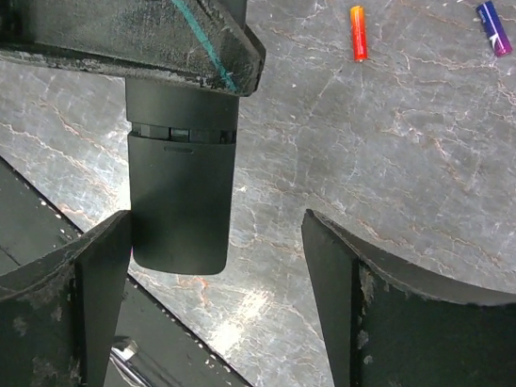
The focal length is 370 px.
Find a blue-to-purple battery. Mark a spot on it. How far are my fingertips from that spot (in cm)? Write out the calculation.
Where the fingertips would meet: pixel (215, 218), depth ≈ 14.9 cm
Blue-to-purple battery: pixel (488, 12), depth ≈ 28.1 cm
Forward = object depth - fingertip depth = 28.1 - 14.9 = 13.2 cm
Right of the fingertips ≈ 20.8 cm
Down from the fingertips ≈ -14.2 cm
Straight-line distance = sqrt(forward^2 + right^2 + down^2) = sqrt(13.2^2 + 20.8^2 + (-14.2)^2) = 28.4 cm
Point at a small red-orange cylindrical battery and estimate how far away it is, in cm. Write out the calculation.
Pixel: (358, 14)
Edge pixels: (357, 6), (360, 61)
Size in pixels = sqrt((360 - 357)^2 + (61 - 6)^2) = 55 px
Actual size ≈ 4.4 cm
Depth = focal length * actual size / size in pixels = 370 * 4.4 / 55 = 29.6 cm
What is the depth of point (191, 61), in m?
0.107
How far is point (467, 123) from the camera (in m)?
0.290
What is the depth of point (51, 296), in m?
0.077
